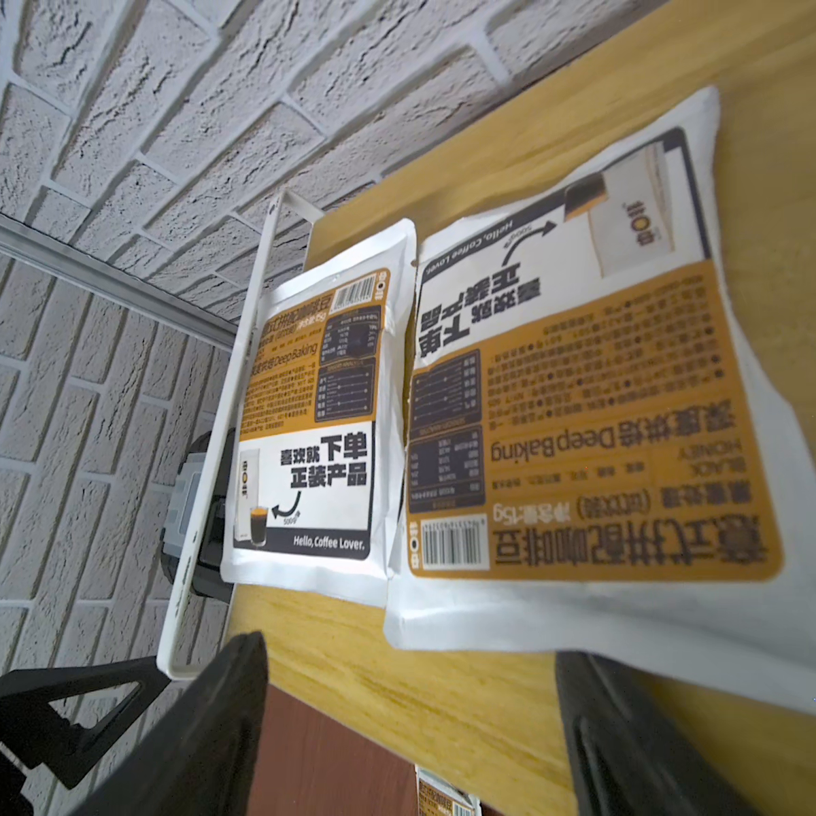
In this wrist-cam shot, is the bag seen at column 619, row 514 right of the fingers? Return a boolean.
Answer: true
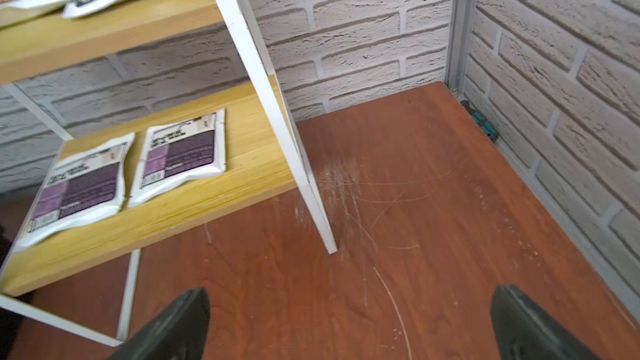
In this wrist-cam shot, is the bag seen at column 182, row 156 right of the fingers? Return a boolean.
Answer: false
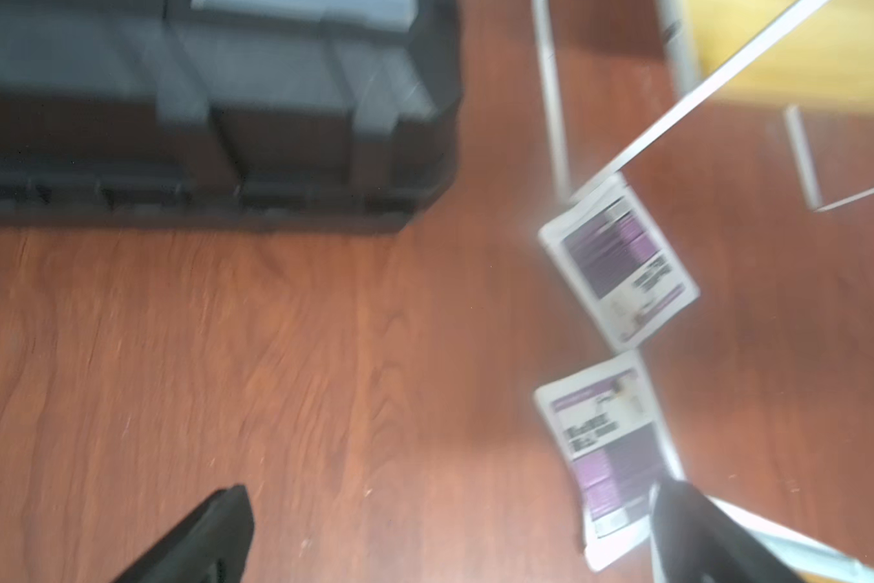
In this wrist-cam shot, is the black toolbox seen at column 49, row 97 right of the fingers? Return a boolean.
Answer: false
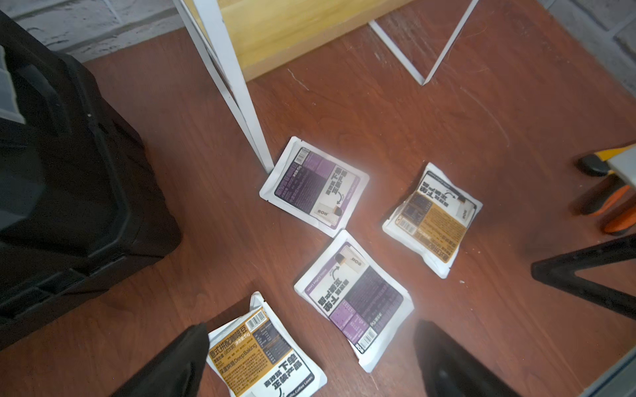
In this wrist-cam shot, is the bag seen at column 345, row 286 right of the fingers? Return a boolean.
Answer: true
